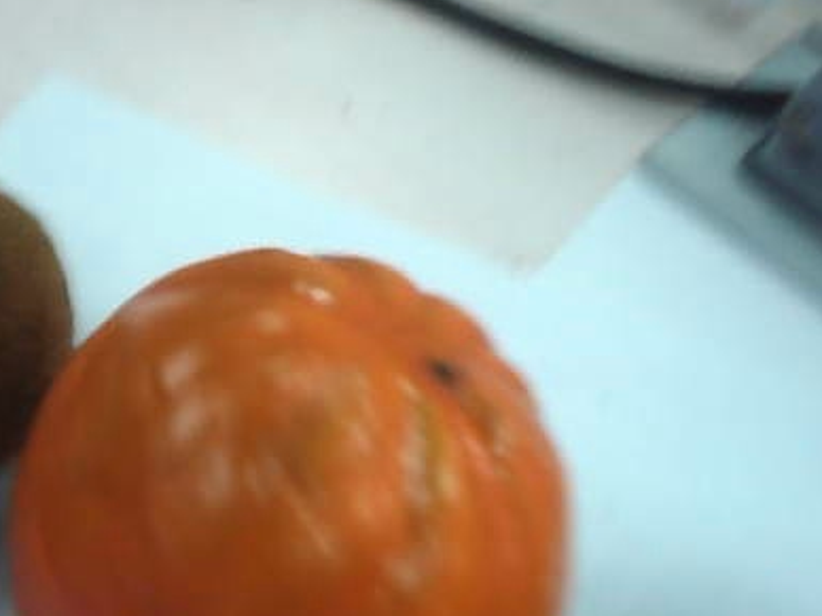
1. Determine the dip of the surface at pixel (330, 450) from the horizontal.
About 14°
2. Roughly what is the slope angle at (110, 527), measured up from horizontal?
About 45°
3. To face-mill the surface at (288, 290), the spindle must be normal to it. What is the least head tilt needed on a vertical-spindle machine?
About 23°
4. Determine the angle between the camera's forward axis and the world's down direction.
About 40°
